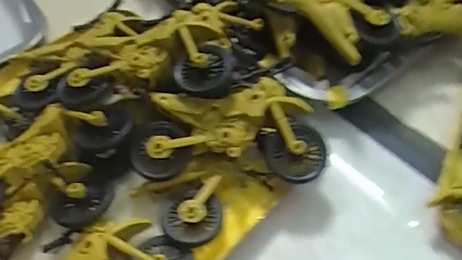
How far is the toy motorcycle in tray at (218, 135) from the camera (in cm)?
25.8
